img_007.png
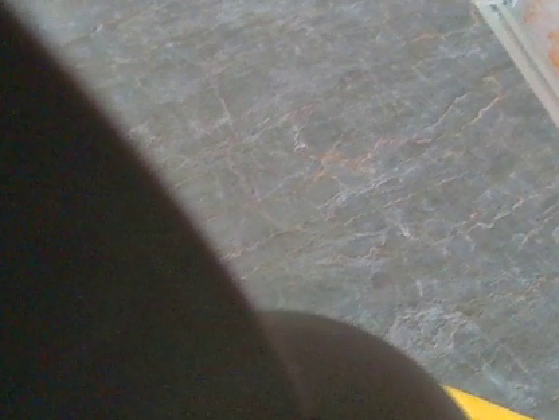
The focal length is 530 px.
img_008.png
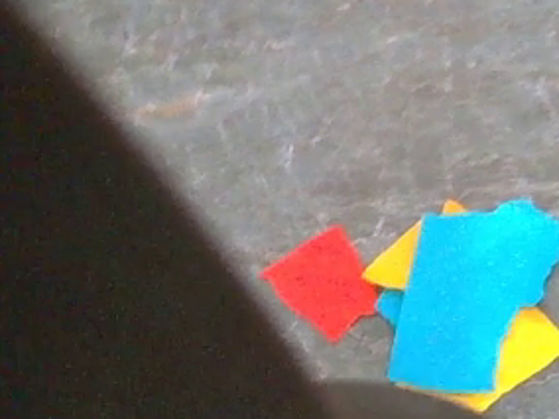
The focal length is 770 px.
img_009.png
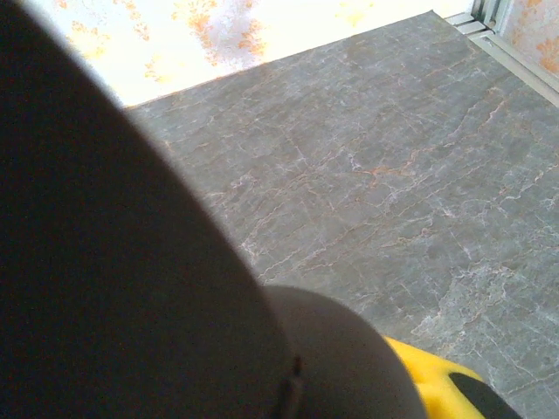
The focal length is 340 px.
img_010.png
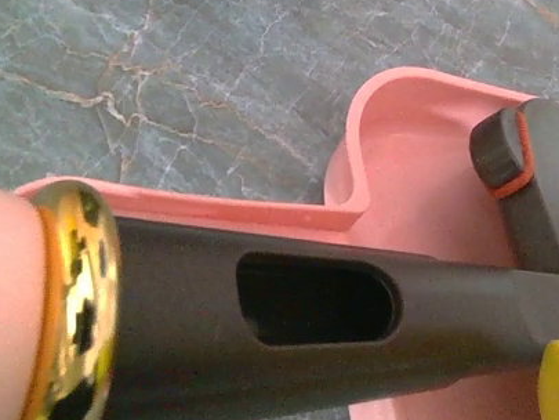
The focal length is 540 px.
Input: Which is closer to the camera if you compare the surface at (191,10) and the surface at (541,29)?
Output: The surface at (191,10)
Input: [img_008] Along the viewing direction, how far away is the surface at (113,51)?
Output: 44.5 cm
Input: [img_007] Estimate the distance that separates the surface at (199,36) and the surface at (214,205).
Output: 17.5 cm
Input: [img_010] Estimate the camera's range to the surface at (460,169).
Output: 19.3 cm
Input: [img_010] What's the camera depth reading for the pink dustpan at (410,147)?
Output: 19.1 cm
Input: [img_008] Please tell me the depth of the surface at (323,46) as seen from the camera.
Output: 41.1 cm
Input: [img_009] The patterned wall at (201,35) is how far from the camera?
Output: 46.3 cm
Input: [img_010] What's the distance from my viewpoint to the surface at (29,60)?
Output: 17.5 cm
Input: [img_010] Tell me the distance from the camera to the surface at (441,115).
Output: 18.9 cm
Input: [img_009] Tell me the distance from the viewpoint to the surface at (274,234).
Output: 33.2 cm
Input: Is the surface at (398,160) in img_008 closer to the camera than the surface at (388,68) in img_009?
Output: Yep
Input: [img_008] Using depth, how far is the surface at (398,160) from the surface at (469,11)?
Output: 10.1 cm
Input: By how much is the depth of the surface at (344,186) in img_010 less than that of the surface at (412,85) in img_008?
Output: 23.1 cm
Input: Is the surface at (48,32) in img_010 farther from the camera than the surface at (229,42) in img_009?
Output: Nope
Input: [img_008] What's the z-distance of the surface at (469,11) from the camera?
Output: 40.0 cm
